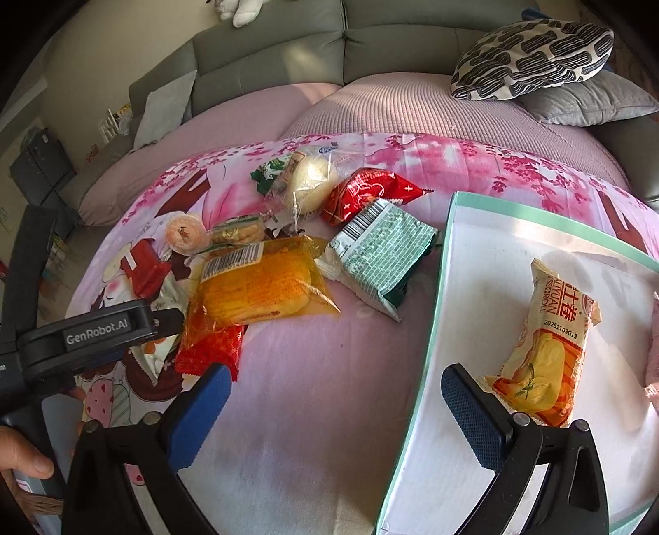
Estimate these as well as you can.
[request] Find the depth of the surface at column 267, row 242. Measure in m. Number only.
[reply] 0.161
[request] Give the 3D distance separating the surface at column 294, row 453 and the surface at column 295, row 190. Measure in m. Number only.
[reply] 0.193
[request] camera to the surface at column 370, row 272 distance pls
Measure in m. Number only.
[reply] 0.149
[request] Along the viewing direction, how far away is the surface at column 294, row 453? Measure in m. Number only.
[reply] 0.124
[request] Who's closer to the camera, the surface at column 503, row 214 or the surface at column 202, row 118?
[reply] surface at column 503, row 214
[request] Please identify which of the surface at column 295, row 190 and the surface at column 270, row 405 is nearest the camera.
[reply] surface at column 270, row 405
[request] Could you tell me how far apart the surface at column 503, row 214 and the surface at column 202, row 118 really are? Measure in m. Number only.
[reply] 1.018
